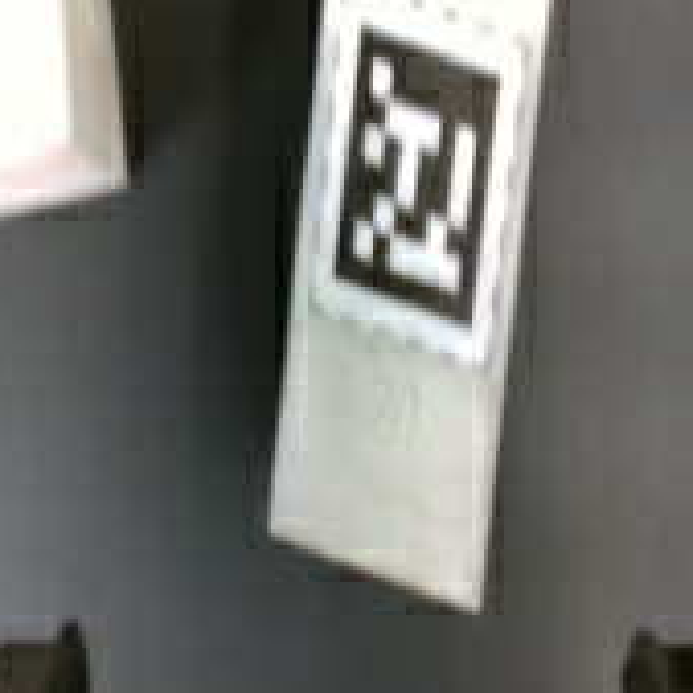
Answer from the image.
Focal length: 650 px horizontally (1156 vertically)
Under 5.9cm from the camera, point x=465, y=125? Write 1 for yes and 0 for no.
0
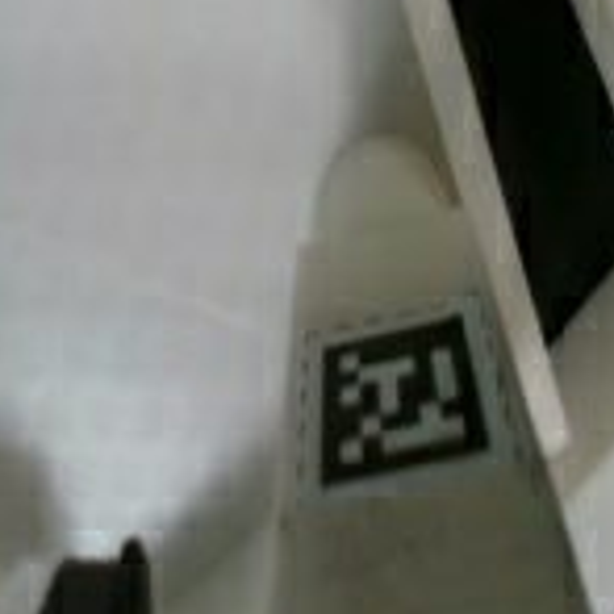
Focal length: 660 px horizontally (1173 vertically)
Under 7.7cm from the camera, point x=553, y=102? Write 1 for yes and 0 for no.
0
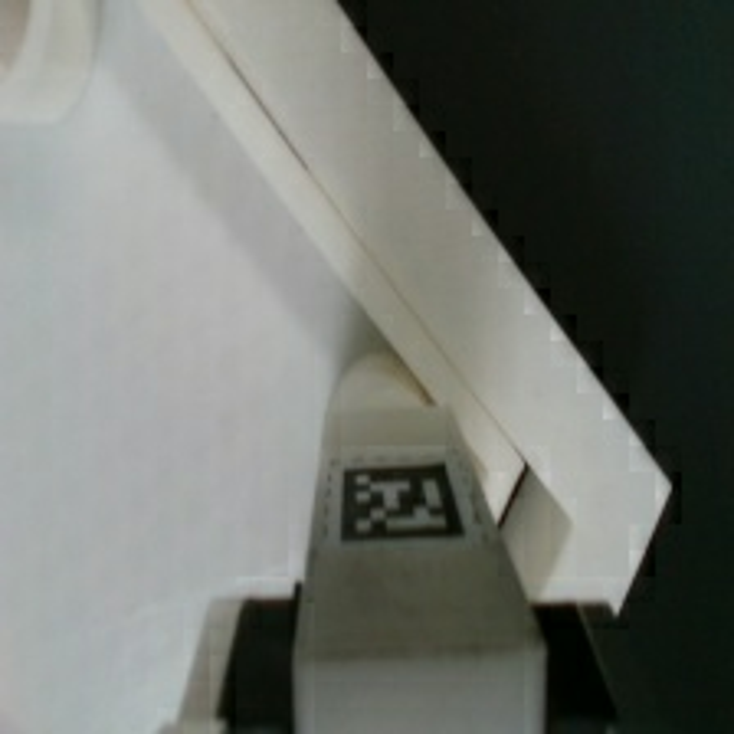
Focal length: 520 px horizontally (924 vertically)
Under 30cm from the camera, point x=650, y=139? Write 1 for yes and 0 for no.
1
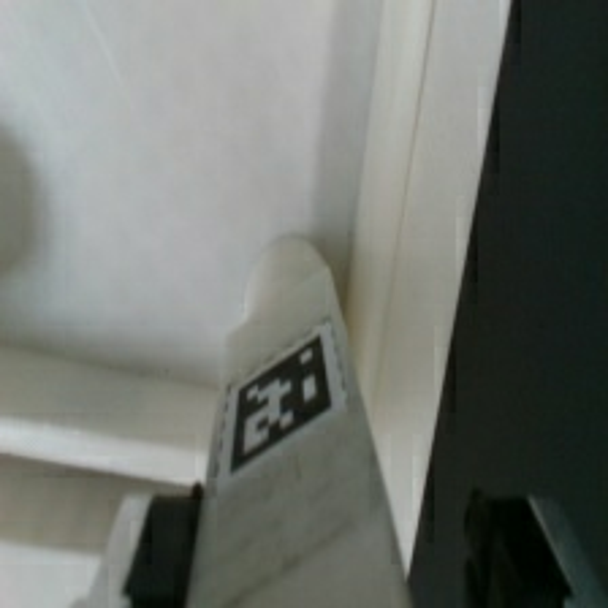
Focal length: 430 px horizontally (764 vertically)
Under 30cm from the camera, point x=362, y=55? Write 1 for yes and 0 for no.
1
